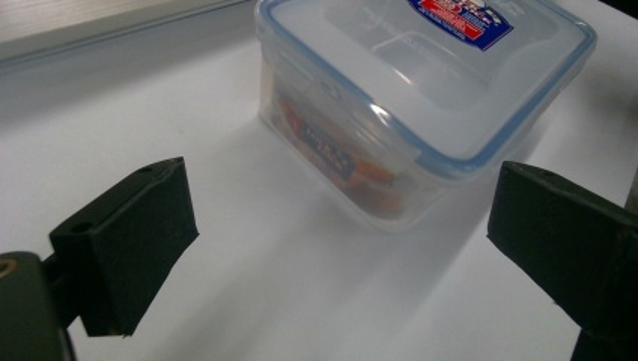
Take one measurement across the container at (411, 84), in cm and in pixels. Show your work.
Real size ≈ 14.2 cm
Opposite edges: (261, 115), (537, 115)
Size in pixels = 537 - 261 = 276 px
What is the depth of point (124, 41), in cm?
21.0
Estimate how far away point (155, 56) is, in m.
0.21
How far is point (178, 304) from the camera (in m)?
0.13
